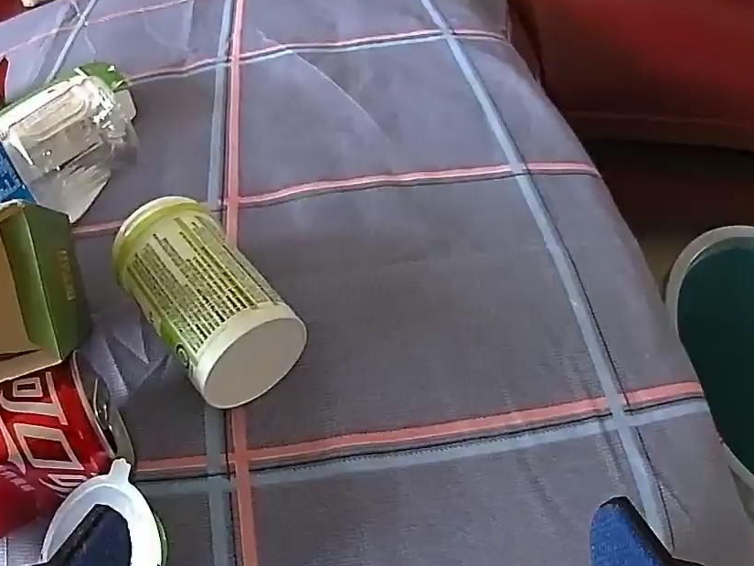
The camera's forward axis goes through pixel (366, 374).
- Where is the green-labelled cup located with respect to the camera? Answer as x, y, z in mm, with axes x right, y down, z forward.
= [-59, -21, 208]
